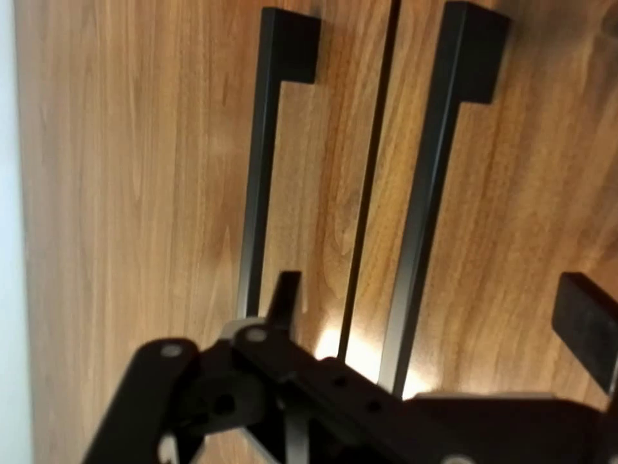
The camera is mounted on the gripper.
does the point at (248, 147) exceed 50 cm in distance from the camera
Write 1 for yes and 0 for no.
0

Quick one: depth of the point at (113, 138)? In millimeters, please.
455 mm.

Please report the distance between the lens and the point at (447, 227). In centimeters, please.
21.4 cm.

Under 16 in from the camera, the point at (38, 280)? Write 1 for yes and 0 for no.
0

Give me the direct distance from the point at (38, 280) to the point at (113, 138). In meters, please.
0.340 m.

